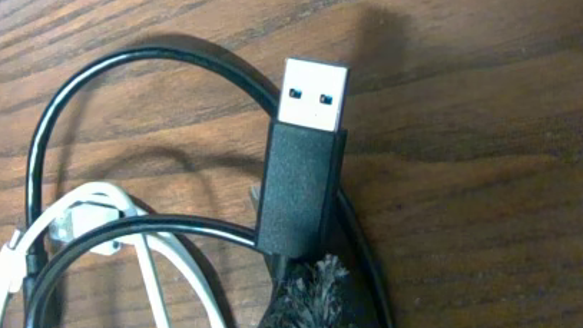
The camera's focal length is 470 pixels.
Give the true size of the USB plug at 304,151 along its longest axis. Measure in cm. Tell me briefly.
3.7 centimetres.
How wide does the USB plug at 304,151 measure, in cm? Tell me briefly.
That'd be about 1.4 centimetres.
